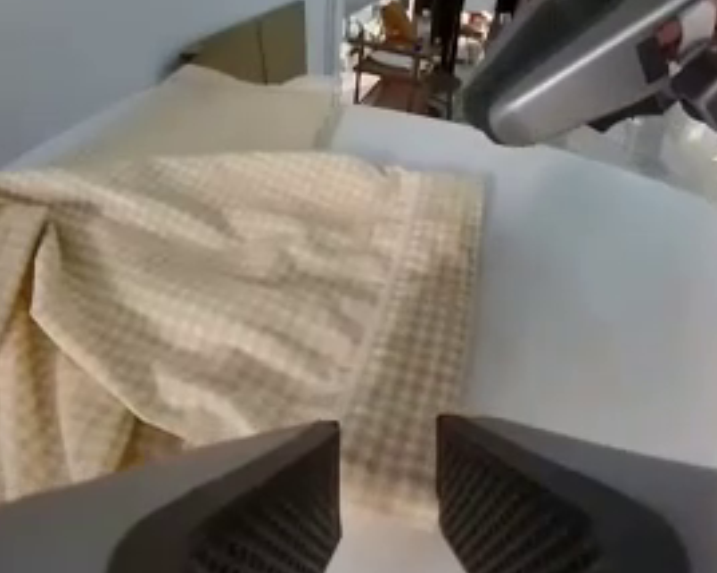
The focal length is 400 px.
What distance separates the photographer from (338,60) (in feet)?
4.609

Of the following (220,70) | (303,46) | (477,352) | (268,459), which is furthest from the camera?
(303,46)

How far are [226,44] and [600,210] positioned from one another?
75.7 centimetres

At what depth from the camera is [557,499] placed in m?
0.067

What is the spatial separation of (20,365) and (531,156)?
0.332 meters

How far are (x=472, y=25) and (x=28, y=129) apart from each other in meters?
3.964

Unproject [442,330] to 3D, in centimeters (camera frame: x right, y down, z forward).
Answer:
(3.6, 1.9, 17.3)

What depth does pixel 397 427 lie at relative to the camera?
0.468 ft

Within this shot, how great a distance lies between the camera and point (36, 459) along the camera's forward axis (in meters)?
0.121

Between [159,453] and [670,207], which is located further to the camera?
[670,207]

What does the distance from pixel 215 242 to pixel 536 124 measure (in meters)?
0.162

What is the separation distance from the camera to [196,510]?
0.202 feet

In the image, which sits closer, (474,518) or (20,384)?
(474,518)

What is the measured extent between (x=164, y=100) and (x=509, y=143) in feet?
1.104

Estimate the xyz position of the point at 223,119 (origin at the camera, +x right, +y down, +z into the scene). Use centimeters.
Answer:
(-11.3, -13.6, 30.6)

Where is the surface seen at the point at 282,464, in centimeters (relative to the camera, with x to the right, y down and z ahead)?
(-1.6, 3.7, 8.2)

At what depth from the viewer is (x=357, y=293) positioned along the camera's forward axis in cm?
18.6

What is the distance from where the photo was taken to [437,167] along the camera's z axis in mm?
267

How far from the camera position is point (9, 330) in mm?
141

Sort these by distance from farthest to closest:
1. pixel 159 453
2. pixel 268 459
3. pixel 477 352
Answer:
pixel 477 352 → pixel 159 453 → pixel 268 459

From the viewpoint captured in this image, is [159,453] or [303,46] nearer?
[159,453]

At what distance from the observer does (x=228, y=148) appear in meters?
0.270

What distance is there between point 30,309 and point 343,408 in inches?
5.46
